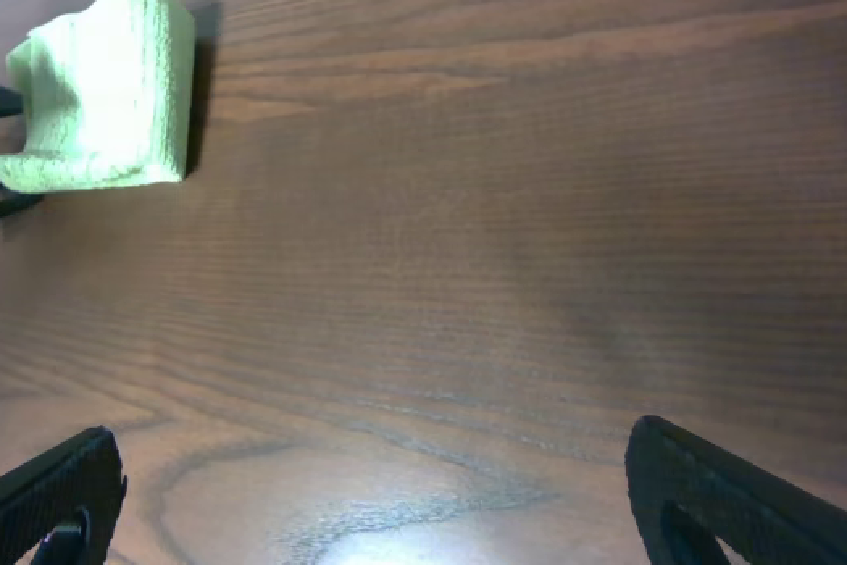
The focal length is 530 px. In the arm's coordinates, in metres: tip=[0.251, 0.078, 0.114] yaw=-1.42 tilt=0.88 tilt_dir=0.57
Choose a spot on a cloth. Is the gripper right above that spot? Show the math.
Cloth: at (99, 65)
Where the gripper would land: (504, 466)
Offset right in the image: about -0.228 m
Offset up in the image: about 0.241 m
Image right, in the arm's axes = (cos(yaw), sin(yaw)) = (cos(-1.42), sin(-1.42)) = (0.150, -0.989)
Image up, in the arm's axes = (-sin(yaw), cos(yaw)) = (0.989, 0.150)
Move = offset right * image right + offset up * image up = -0.228 * (0.150, -0.989) + 0.241 * (0.989, 0.150) = (0.204, 0.262) m
New position = tip + move = (0.251, 0.078) + (0.204, 0.262) = (0.455, 0.340) m
Distance to move = sqrt(0.204^2 + 0.262^2) = 0.332 m
Lined up (within 0.02 m)? 0.332 >= 0.02, so no
